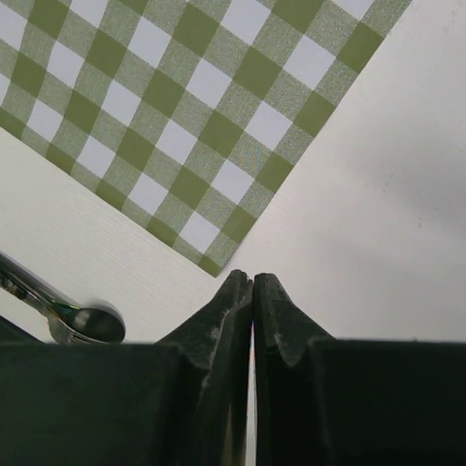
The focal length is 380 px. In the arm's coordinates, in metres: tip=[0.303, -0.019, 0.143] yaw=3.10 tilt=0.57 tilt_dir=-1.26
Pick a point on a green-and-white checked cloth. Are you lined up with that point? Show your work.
Green-and-white checked cloth: pixel (181, 107)
Where the gripper would land: (294, 197)
Gap right in the picture ≈ -0.083 m
Gap up in the picture ≈ 0.061 m
Picture right, in the arm's axes = (cos(yaw), sin(yaw)) = (cos(3.10), sin(3.10)) = (-0.999, 0.042)
Picture up, in the arm's axes = (-sin(yaw), cos(yaw)) = (-0.042, -0.999)
Move = gap right × picture right + gap up × picture up = -0.083 × (-0.999, 0.042) + 0.061 × (-0.042, -0.999) = (0.080, -0.064) m
Goal = tip + move = (0.303, -0.019) + (0.080, -0.064) = (0.383, -0.083) m
Length of the move = √(0.080² + (-0.064)²) = 0.102 m
Lined up (within 0.02 m)? 0.102 ≥ 0.02, so no
